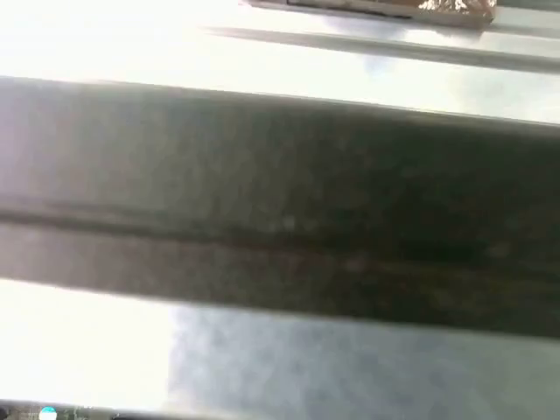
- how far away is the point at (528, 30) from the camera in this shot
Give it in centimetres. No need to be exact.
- 20 centimetres
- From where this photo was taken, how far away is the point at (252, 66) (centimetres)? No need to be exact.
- 20 centimetres
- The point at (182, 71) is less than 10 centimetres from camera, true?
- nope
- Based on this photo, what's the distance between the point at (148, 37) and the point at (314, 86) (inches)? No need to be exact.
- 4 inches
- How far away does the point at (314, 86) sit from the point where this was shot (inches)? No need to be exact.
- 8 inches
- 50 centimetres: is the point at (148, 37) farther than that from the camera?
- nope
